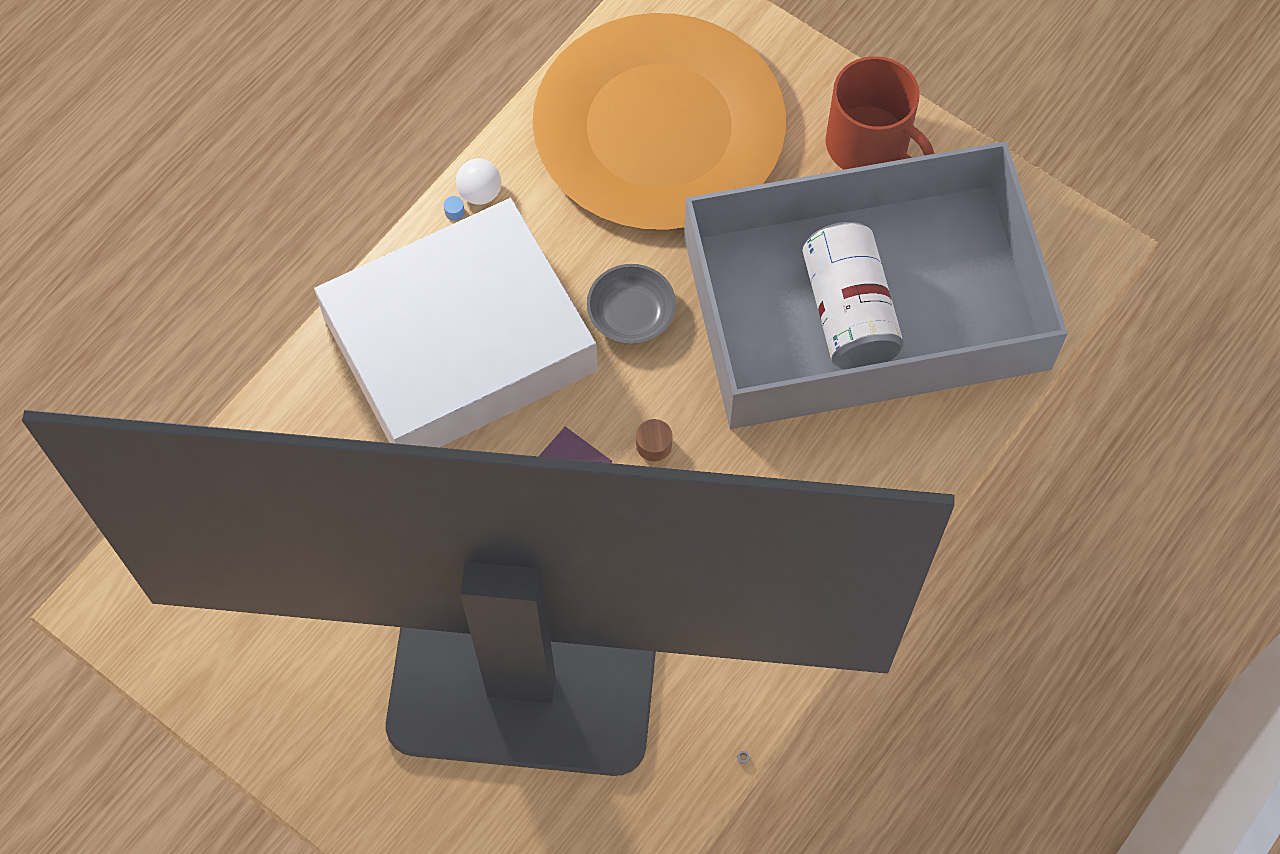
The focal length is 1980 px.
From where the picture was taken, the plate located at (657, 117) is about 1.90 meters away.
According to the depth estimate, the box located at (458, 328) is 1.75 meters from the camera.
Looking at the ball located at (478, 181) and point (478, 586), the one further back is the ball located at (478, 181).
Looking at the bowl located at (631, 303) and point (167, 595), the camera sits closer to point (167, 595).
